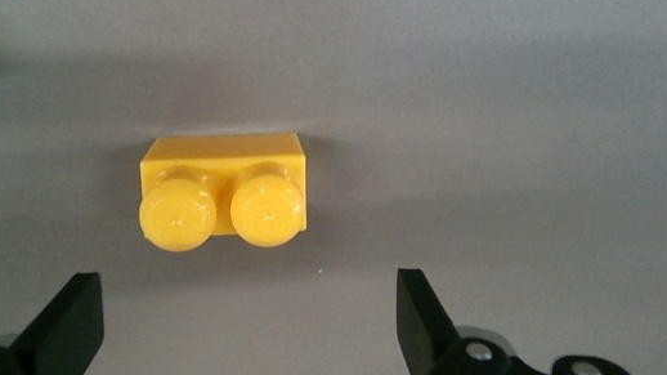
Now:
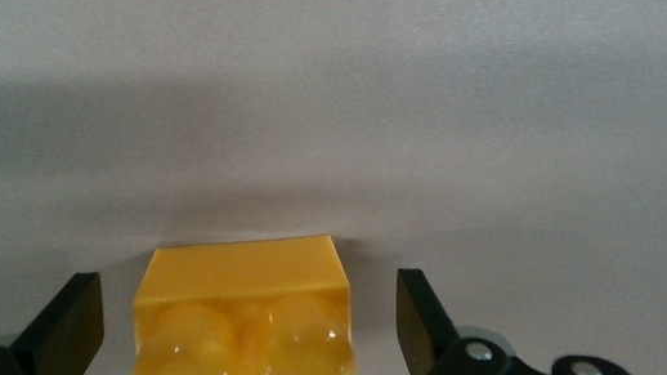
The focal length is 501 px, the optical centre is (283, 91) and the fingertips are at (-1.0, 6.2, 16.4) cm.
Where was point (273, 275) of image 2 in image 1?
[248, 152]
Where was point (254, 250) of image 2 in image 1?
[235, 139]
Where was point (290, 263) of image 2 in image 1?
[262, 146]
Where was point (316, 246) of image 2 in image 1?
[284, 138]
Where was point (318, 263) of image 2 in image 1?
[284, 146]
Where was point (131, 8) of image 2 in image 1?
out of view
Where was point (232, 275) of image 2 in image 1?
[217, 152]
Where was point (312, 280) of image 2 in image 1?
[277, 155]
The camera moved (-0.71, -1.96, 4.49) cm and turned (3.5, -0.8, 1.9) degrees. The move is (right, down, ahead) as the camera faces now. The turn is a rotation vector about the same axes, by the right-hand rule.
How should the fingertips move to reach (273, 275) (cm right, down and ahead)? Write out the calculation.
Match in image 1: (248, 152)
Lens distortion: small
Corrected for the turn = (248, 152) rotated by (-3.5, 0.8, -1.9) degrees = (257, 184)
Shift in y = 184 − 275 = -91 px
Pixels from centre = 184 − 91 = 93 px
Depth = (focal length × move down − pixels from centre × move ahead) / shift = (501 × (-1.96) − 93 × 4.49) / (-91) = (-981.96 − 417.57) / (-91) = -1399.53 / (-91) = 15.4 cm
Right of the camera = (x − centre x) × depth / focal length = (273 − 283) × 15.4 / 501 = -0.3 cm
Down from the camera = (y − centre y) × depth / focal length = (275 − 91) × 15.4 / 501 = 5.7 cm
From the fingertips = (right, down, depth) − fingertips = (-0.3, 5.7, 15.4) − (-1.0, 6.2, 16.4) = (0.7, -0.5, -1.0) cm
If I closed now, would that point be between the fingertips? yes
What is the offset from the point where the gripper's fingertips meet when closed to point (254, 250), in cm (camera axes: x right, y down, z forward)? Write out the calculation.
Match in image 1: (235, 139)
Lens distortion: small
Corrected for the turn = (235, 139) rotated by (-3.5, 0.8, -1.9) degrees = (244, 171)
Shift in y = 171 − 250 = -79 px
Pixels from centre = 171 − 91 = 80 px
Depth = (focal length × move down − pixels from centre × move ahead) / shift = (501 × (-1.96) − 80 × 4.49) / (-79) = (-981.96 − 359.2) / (-79) = -1341.16 / (-79) = 17.0 cm
Right of the camera = (x − centre x) × depth / focal length = (254 − 283) × 17.0 / 501 = -1.0 cm
Down from the camera = (y − centre y) × depth / focal length = (250 − 91) × 17.0 / 501 = 5.4 cm
From the fingertips = (right, down, depth) − fingertips = (-1.0, 5.4, 17.0) − (-1.0, 6.2, 16.4) = (0.0, -0.8, 0.6) cm
If I closed now, would that point be between the fingertips? maybe
